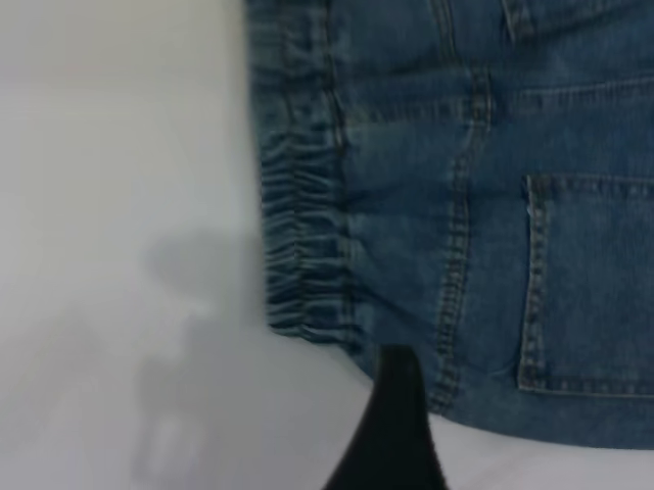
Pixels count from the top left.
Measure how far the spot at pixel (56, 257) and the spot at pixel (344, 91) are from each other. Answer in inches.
6.6
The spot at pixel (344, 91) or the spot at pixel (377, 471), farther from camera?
spot at pixel (344, 91)
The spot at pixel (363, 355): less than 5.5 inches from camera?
no
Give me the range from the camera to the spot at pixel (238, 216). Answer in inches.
12.8
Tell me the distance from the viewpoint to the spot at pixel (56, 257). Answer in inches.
12.4
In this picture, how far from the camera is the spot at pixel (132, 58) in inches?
12.7
